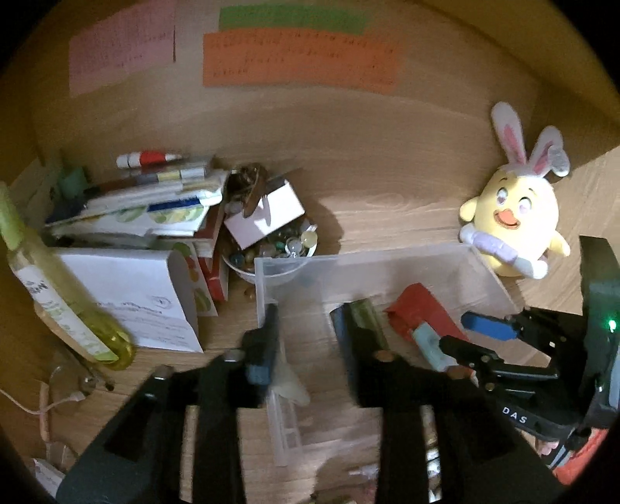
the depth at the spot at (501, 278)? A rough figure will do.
approx. 308 millimeters
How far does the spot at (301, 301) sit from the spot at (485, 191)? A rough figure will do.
approx. 345 millimeters
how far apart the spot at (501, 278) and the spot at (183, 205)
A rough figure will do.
approx. 455 millimeters
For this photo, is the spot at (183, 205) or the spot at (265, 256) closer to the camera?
the spot at (183, 205)
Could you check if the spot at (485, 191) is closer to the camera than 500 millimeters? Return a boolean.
true
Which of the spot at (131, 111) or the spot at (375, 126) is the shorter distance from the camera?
the spot at (131, 111)
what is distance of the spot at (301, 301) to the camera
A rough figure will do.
approx. 255 millimeters
